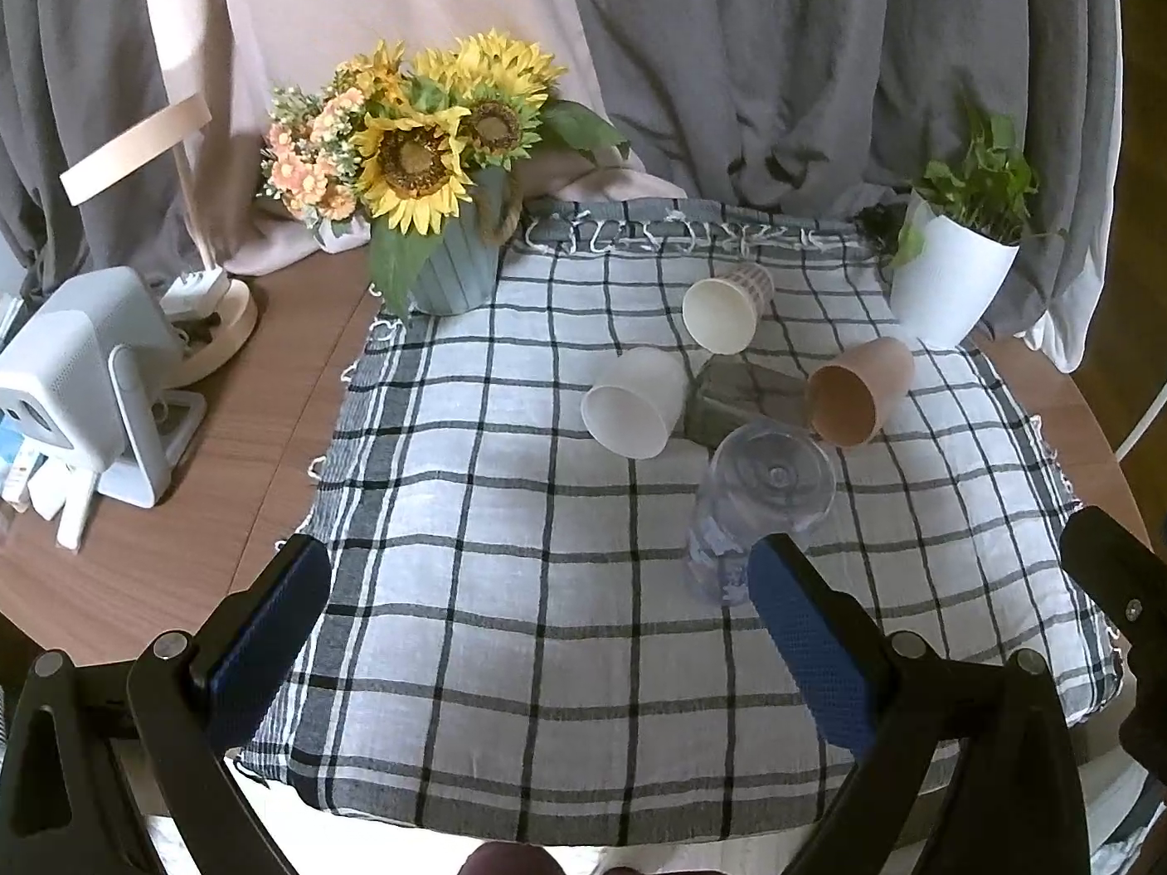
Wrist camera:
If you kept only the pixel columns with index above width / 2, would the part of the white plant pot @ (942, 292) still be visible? yes
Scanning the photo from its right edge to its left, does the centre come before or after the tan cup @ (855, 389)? after
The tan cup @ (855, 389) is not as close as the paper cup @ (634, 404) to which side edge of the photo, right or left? left
